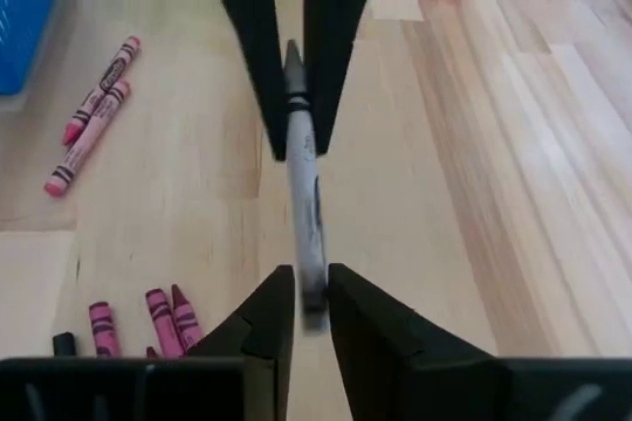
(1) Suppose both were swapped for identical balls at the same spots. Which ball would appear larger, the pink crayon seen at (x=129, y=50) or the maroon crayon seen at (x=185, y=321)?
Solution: the maroon crayon
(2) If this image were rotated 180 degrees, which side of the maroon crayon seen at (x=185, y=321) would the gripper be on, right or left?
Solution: left
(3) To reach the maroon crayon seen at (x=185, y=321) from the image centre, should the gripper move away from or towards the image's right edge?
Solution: away from
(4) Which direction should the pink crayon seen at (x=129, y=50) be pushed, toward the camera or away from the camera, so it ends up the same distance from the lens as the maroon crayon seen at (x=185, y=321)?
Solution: toward the camera
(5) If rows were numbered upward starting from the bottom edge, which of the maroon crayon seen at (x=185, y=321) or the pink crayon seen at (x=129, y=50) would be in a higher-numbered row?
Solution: the pink crayon
